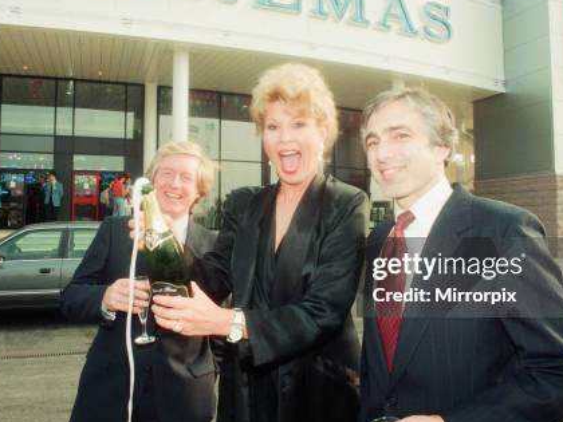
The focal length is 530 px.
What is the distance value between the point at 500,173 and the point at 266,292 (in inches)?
787

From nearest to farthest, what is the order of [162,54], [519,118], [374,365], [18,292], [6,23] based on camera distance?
[374,365] → [18,292] → [6,23] → [162,54] → [519,118]

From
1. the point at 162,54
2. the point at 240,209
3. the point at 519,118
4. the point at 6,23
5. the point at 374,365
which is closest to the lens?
the point at 374,365

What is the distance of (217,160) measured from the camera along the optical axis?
65.4ft

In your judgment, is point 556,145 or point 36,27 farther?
point 556,145

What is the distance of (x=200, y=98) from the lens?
65.2 ft

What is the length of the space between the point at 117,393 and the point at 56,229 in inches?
268

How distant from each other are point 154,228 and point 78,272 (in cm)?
112

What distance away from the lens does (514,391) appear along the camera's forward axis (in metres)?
1.29

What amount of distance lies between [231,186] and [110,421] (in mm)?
18162

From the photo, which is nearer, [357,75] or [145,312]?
[145,312]

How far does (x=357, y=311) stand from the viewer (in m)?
9.27

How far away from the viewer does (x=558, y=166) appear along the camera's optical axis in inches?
703

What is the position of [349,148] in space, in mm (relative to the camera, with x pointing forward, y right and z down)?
(22547, 2883, -2694)

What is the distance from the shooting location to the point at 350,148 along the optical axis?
2261 cm

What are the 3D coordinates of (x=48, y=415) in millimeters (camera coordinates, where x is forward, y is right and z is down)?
(4408, -1889, 1661)

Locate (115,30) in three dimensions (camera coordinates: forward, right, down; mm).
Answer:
(13185, -4164, -4554)

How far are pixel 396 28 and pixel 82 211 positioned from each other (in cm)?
1225

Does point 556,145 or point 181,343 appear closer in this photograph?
point 181,343

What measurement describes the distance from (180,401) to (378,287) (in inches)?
39.0

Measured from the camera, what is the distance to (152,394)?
221 cm

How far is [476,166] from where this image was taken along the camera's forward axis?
69.7ft

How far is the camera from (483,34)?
1875 centimetres
